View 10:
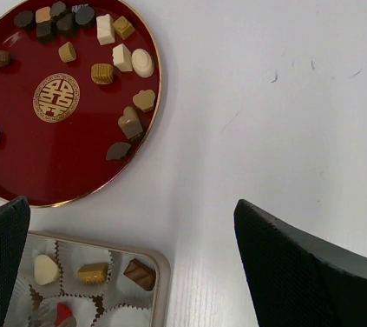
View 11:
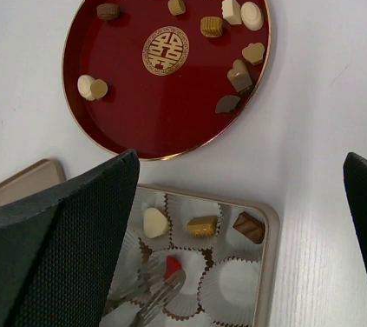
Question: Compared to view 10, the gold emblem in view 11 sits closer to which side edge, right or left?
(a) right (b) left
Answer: a

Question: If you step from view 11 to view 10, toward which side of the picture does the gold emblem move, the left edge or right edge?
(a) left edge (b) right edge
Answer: a

